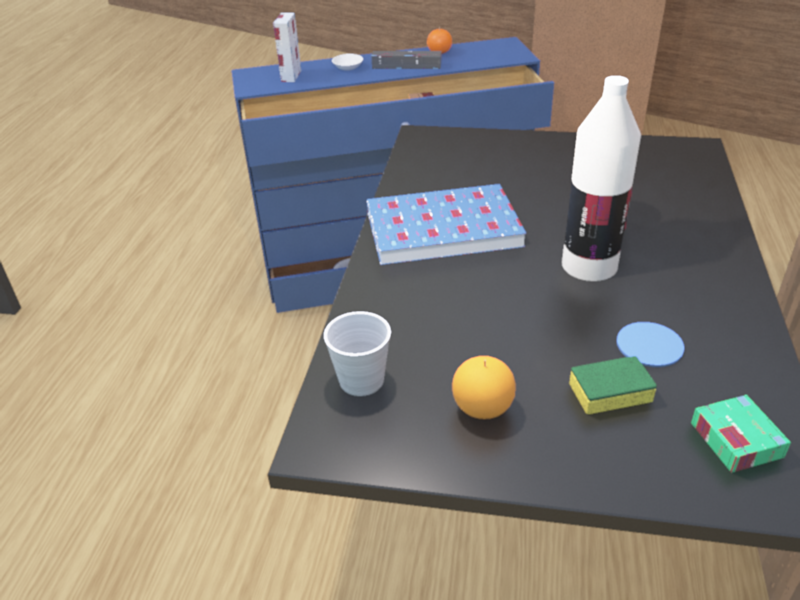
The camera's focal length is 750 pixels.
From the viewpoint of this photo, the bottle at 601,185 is 108.9 centimeters away.
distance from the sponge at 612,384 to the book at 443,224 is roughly 44.3 centimeters
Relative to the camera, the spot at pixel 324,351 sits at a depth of 108.6 centimeters.
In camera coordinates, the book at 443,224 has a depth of 128.8 centimeters.
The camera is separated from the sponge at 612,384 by 97.1 centimeters.
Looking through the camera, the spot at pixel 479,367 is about 94.2 centimeters away.
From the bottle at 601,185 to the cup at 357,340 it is 41.7 centimeters.
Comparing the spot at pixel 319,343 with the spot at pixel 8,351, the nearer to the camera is the spot at pixel 319,343.
